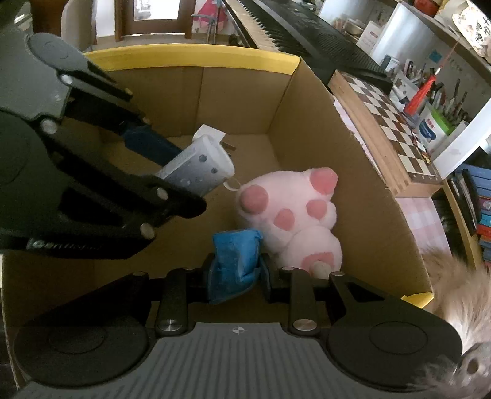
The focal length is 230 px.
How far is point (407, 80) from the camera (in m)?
0.449
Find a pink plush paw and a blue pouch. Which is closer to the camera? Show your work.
Pink plush paw: at (253, 200), depth ≈ 15.8 cm
Blue pouch: at (234, 270), depth ≈ 12.6 cm
Comparison: 12.6 < 15.8
Closer to the camera: blue pouch
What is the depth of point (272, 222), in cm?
15.5
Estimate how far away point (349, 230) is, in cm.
15.5
